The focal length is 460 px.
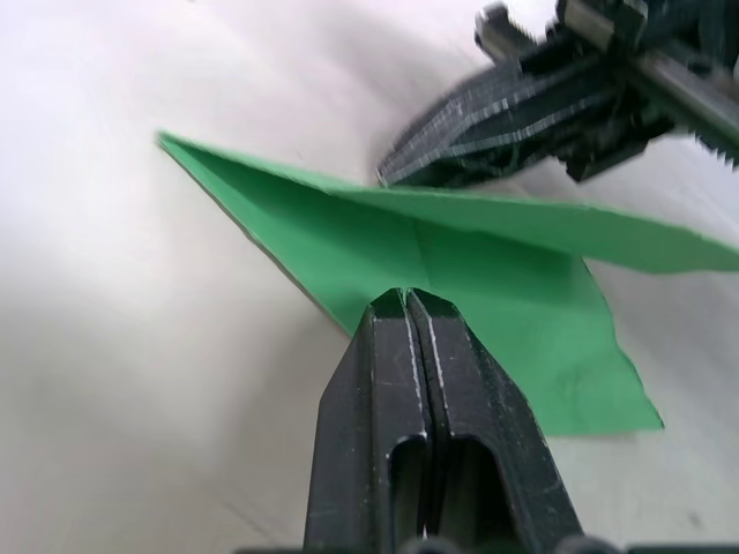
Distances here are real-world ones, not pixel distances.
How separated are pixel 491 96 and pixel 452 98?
0.01 metres

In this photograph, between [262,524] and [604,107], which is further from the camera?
[604,107]

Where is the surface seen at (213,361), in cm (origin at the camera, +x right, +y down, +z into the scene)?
(-3.3, 1.8, 9.5)

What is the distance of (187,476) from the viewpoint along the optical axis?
0.277ft

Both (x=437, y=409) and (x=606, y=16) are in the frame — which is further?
(x=606, y=16)

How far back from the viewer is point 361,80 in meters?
0.17

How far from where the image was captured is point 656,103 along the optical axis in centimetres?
11.6

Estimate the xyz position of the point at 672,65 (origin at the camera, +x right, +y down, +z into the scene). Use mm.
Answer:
(76, -53, 113)

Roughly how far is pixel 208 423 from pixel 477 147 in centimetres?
9.4

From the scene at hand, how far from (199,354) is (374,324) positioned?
4.4 centimetres

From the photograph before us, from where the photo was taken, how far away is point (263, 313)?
4.15 inches

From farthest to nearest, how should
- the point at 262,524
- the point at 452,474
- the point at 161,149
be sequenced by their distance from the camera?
the point at 161,149
the point at 262,524
the point at 452,474

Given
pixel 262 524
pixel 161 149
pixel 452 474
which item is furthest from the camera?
pixel 161 149

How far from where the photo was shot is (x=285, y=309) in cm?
10.8

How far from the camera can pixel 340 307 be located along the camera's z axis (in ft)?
0.36

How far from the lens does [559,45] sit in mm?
127

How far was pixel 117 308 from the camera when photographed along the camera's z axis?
9.4 cm

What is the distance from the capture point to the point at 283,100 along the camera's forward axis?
0.14 metres

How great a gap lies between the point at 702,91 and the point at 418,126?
0.07 metres

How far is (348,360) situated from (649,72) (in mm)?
107

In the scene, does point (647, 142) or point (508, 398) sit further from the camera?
point (647, 142)

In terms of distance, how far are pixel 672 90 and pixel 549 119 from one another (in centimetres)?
2.9

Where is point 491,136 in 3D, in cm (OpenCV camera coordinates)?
(3.3, -3.8, 12.2)
